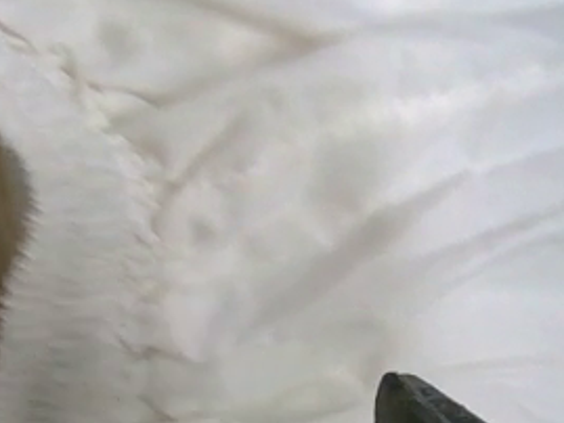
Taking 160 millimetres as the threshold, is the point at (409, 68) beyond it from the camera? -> Yes.
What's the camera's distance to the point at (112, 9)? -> 217 millimetres.
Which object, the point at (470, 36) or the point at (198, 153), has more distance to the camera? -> The point at (470, 36).
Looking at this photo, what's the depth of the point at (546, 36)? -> 250 millimetres.
